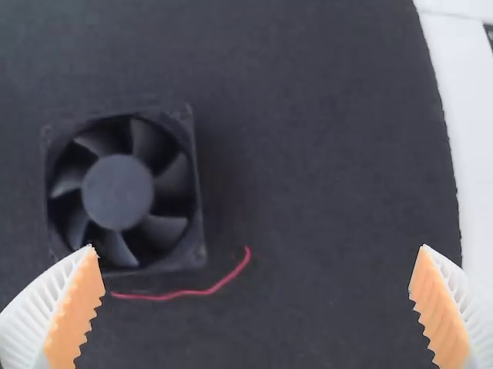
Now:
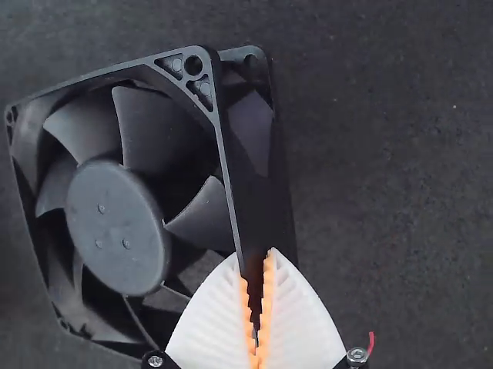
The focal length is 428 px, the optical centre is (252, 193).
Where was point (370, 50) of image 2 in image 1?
[266, 118]
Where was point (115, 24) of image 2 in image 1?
[83, 69]
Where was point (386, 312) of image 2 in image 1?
[262, 335]
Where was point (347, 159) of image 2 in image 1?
[237, 199]
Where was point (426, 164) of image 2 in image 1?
[301, 209]
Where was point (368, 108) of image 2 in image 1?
[258, 162]
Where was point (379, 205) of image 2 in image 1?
[259, 239]
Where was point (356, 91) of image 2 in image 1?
[251, 148]
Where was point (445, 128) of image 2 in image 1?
[319, 183]
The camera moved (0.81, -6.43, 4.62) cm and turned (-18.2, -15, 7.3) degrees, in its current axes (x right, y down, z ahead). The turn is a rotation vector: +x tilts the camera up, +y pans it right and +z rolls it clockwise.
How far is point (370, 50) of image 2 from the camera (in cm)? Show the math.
Match in image 1: (266, 118)
Lens distortion: too large to triangulate
Estimated depth ≈ 18.1 cm
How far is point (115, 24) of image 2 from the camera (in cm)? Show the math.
Match in image 1: (83, 69)
Lens distortion: too large to triangulate
Estimated depth ≈ 19.4 cm
